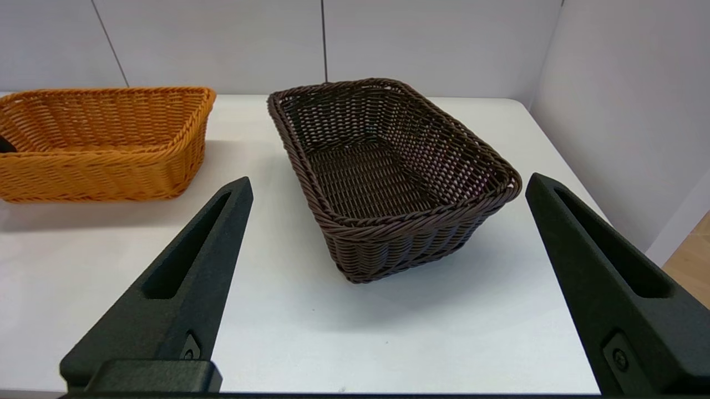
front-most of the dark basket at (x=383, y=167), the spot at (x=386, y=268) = the spot at (x=386, y=268)
